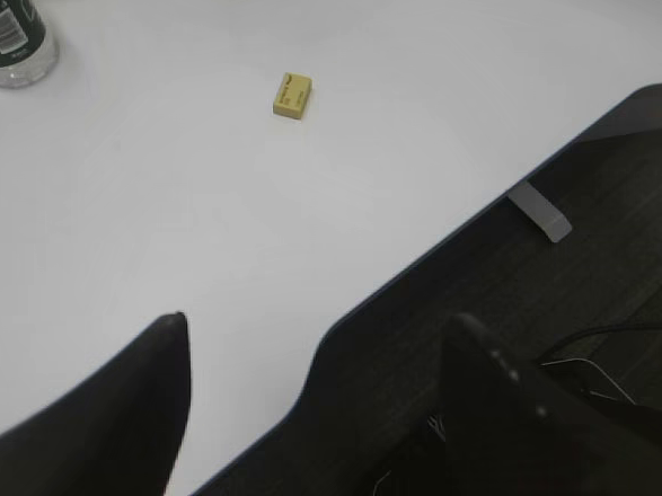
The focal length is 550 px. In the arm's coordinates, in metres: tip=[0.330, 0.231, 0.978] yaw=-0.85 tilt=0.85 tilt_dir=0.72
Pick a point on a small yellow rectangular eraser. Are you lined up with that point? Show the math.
Small yellow rectangular eraser: pixel (292, 98)
Where the gripper would land, going straight down: (306, 482)
Gap right in the image ≈ -0.012 m
Gap up in the image ≈ 0.227 m
Image right, in the arm's axes = (cos(yaw), sin(yaw)) = (cos(-0.85), sin(-0.85)) = (0.660, -0.751)
Image up, in the arm's axes = (-sin(yaw), cos(yaw)) = (0.751, 0.660)
Move = gap right × image right + gap up × image up = -0.012 × (0.660, -0.751) + 0.227 × (0.751, 0.660) = (0.163, 0.159) m
Goal = tip + move = (0.330, 0.231) + (0.163, 0.159) = (0.493, 0.390) m
Distance to move = √(0.163² + 0.159²) = 0.228 m
Lined up (within 0.02 m)? 0.228 ≥ 0.02, so no
